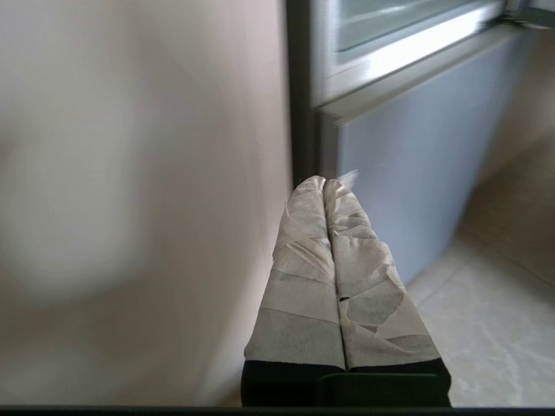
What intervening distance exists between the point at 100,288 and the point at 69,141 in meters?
0.21

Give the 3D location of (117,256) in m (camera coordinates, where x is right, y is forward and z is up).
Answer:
(-0.205, 0.489, -0.061)

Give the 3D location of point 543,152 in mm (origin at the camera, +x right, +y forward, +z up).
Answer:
(1193, 1663, 250)

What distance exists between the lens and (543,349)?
1.06 m

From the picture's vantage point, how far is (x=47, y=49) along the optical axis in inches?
12.66

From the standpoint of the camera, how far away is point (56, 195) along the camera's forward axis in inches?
15.56

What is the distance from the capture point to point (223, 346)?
82.0 cm

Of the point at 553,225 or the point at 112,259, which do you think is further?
the point at 553,225

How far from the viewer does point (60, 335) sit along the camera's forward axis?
501 millimetres

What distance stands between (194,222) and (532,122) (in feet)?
4.79

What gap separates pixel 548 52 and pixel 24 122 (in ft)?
4.47

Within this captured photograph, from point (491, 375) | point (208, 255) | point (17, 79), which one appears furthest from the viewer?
point (491, 375)

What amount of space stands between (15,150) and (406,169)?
0.61 metres

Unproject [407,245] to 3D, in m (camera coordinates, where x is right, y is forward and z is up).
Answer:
(0.343, 0.995, -0.098)

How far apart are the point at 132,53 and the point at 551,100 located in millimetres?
1655

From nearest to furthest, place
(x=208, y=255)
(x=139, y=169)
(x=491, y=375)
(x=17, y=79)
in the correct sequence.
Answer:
(x=17, y=79), (x=139, y=169), (x=208, y=255), (x=491, y=375)

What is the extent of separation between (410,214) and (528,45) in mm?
441

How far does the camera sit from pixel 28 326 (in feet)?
1.51

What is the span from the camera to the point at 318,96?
0.56m

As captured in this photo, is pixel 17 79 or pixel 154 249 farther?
pixel 154 249

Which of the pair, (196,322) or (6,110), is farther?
(196,322)

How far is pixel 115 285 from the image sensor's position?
0.51 metres

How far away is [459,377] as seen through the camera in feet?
3.35
